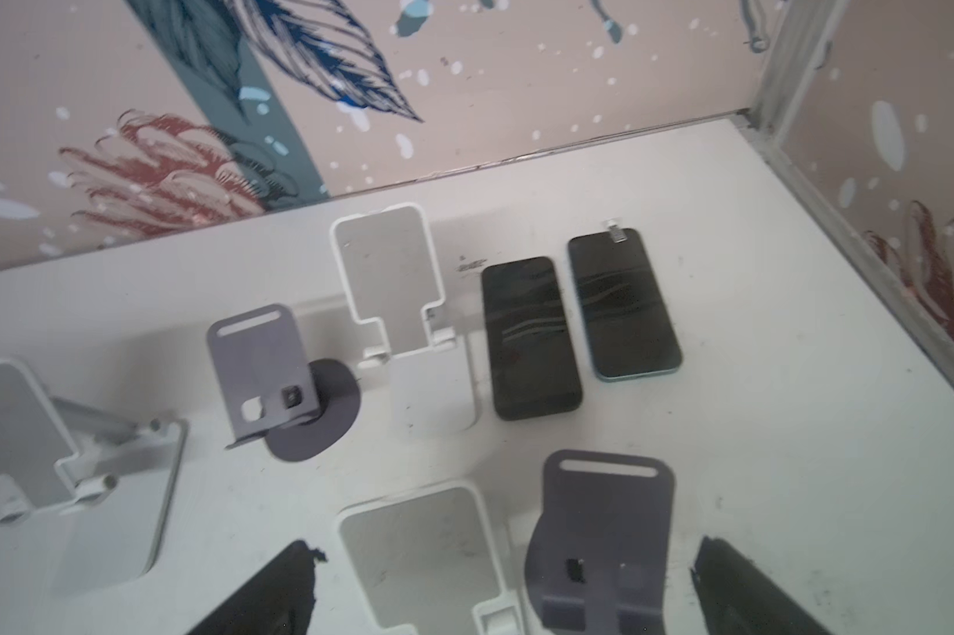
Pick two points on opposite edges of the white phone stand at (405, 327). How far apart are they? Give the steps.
Real size: about 15.9 cm
Edges: (380, 211), (429, 434)
Apparent size = sqrt((429 - 380)^2 + (434 - 211)^2) = 228 px
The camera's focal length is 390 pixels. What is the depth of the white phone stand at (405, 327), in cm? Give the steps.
Depth = focal length * real size / apparent size = 390 * 15.9 / 228 = 27.2 cm
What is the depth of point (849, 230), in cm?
42.5
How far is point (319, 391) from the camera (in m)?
0.34
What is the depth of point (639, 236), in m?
0.38
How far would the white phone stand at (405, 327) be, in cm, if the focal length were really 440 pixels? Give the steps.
Depth = focal length * real size / apparent size = 440 * 15.9 / 228 = 30.7 cm
